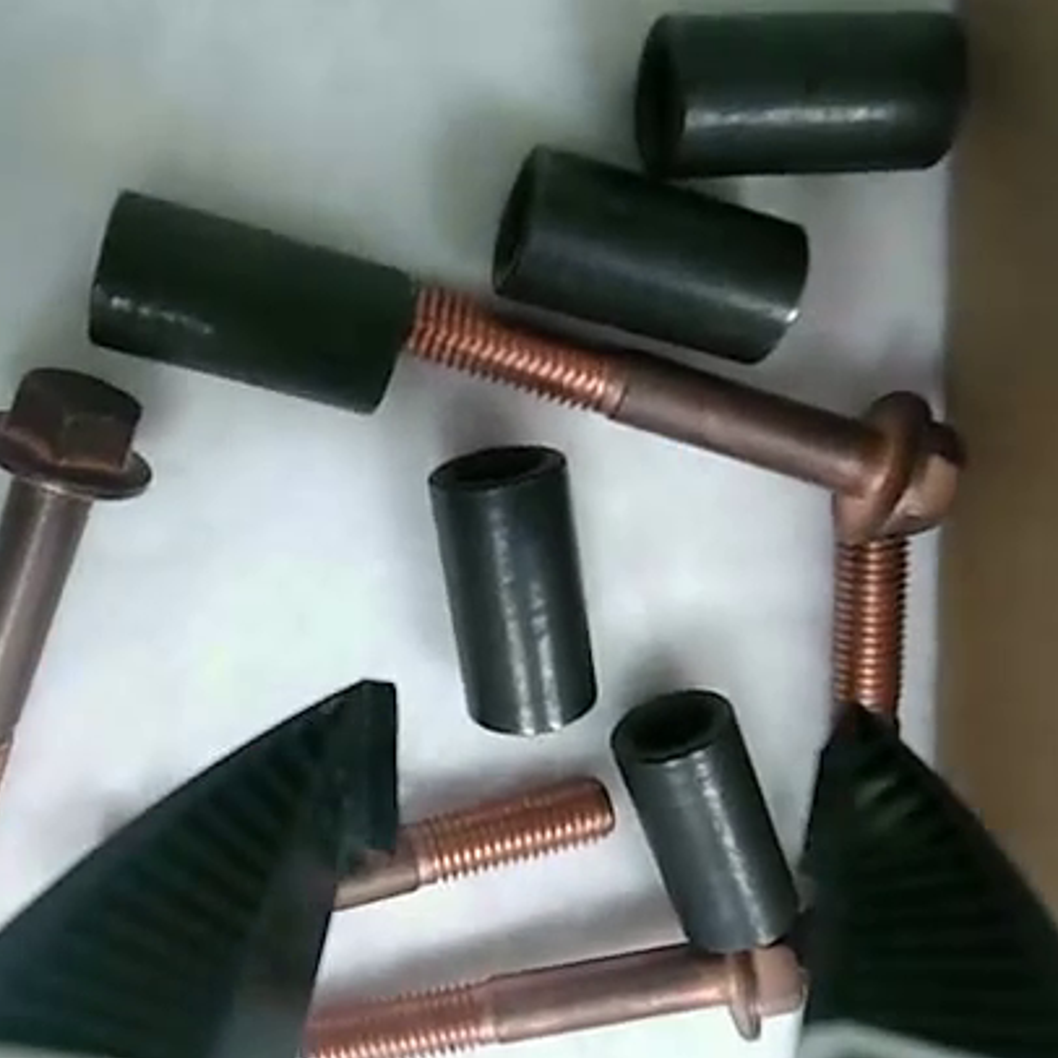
the black sleeve overall length (cm): 3.8
required jaw opening for the black sleeve (cm): 1.7
the black sleeve at (712, 822) distance from the loose bolt at (24, 621) (cm): 9.4
